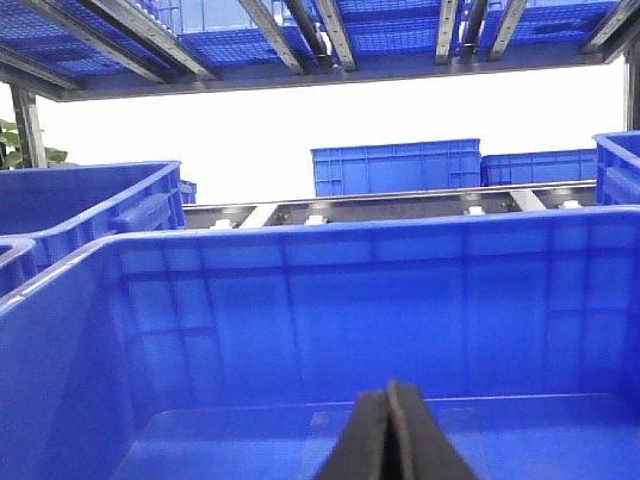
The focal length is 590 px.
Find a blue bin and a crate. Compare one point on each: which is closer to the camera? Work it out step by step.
Blue bin: pixel (184, 369), depth ≈ 49.4 cm
Crate: pixel (430, 166), depth ≈ 150.7 cm
Depths: 49.4 < 150.7
Closer: blue bin
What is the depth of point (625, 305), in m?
0.458
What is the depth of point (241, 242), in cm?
45.1
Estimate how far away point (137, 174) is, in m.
0.780
